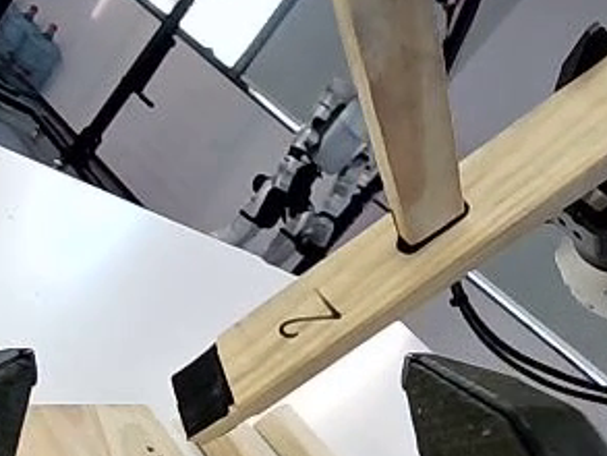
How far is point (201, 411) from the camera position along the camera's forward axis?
0.265 meters

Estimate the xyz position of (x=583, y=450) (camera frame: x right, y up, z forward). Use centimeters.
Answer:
(2.7, -2.2, 6.3)

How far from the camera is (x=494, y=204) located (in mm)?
269

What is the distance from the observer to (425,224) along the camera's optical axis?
0.850 feet

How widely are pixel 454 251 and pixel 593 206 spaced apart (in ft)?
0.373

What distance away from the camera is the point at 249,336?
274 millimetres

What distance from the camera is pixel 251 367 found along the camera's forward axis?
26.5cm

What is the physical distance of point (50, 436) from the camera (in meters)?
0.231

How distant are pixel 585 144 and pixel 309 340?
134 millimetres

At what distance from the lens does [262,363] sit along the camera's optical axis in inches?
10.42

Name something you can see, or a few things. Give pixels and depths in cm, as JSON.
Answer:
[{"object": "held leg", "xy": [463, 262], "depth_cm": 26.6}]

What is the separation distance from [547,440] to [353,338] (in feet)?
0.666

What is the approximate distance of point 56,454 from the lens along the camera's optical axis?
0.223 m

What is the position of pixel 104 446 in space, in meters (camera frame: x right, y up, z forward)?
(-0.084, -0.092, 0.250)
